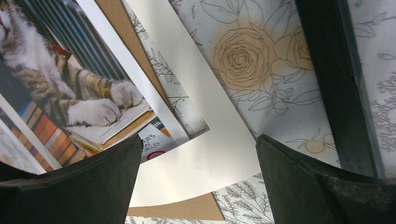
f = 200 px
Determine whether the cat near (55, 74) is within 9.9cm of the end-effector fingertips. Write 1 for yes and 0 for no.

0

